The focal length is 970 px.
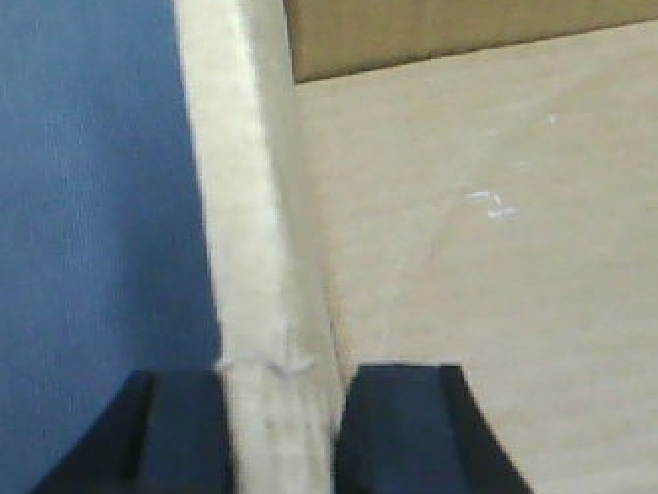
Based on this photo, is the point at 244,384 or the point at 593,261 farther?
the point at 593,261

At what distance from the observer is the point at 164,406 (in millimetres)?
102

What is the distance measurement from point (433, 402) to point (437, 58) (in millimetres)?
253

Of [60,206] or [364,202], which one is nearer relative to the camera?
[364,202]

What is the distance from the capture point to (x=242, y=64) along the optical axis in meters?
0.111

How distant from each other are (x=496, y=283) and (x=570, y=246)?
0.027 meters

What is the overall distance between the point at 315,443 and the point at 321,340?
11 mm

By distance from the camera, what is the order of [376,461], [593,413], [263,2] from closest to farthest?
[376,461], [263,2], [593,413]

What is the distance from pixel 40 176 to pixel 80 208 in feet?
0.108

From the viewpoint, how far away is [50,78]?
49.1 centimetres

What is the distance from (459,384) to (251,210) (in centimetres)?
2.9

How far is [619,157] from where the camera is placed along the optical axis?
0.327 m

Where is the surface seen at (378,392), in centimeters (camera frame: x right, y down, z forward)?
(0.5, 1.5, 10.2)

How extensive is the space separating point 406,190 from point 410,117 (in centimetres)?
2.7

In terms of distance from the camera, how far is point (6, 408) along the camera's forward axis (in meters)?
0.412

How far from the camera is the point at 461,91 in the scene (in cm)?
33.6

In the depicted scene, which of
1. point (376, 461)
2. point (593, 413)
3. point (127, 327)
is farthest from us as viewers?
point (127, 327)

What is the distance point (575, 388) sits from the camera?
300 millimetres

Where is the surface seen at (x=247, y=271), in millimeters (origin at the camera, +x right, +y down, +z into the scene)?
(-9, 3, 104)

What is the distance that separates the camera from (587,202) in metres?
0.321

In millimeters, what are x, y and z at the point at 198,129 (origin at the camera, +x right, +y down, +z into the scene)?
(-15, -13, 108)

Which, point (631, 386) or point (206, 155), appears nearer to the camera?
point (206, 155)

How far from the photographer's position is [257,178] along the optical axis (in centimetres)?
10.7
